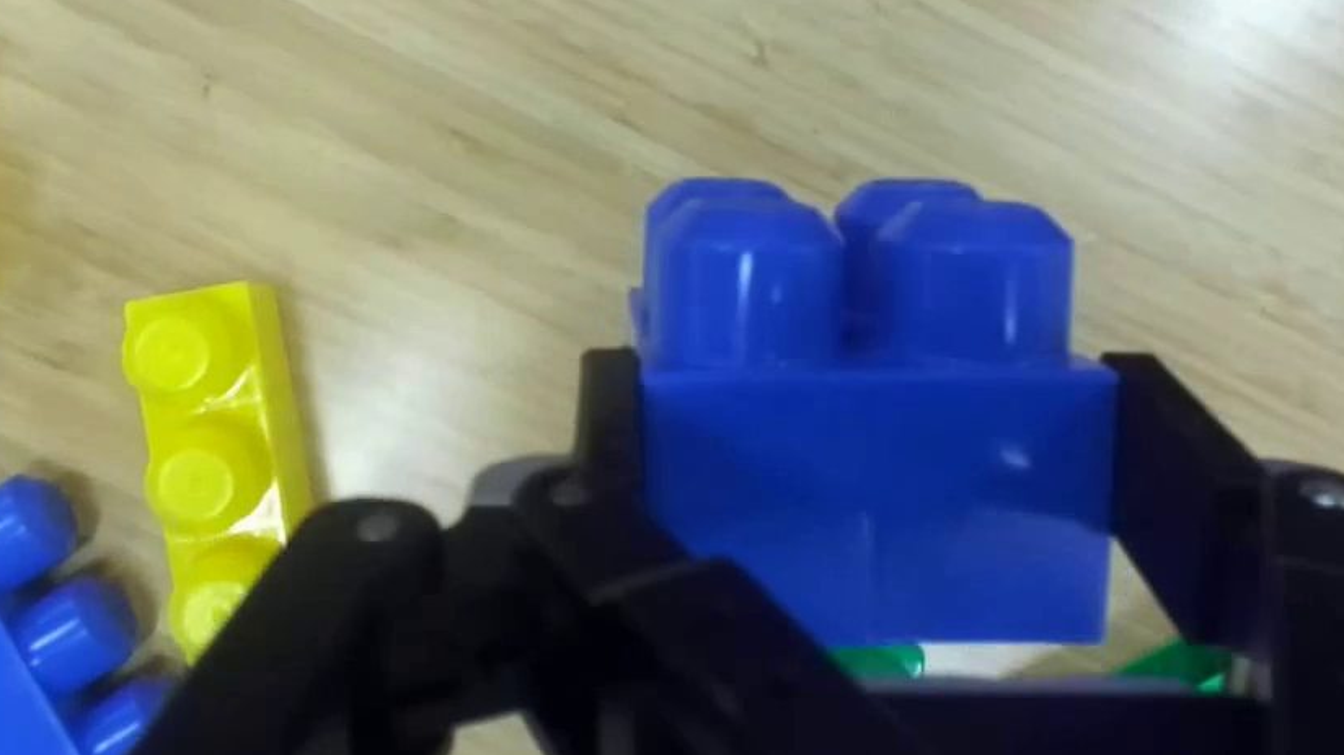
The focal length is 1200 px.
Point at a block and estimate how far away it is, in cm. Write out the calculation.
Pixel: (876, 488)
Opposite edges: (643, 414), (1114, 414)
Size in pixels = 1114 - 643 = 471 px
True size ≈ 6.0 cm
Distance = focal length × true size / size in pixels = 1200 × 6.0 / 471 = 15.3 cm
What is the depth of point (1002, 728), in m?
0.092
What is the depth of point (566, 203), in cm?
35.4
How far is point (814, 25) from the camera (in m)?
0.363
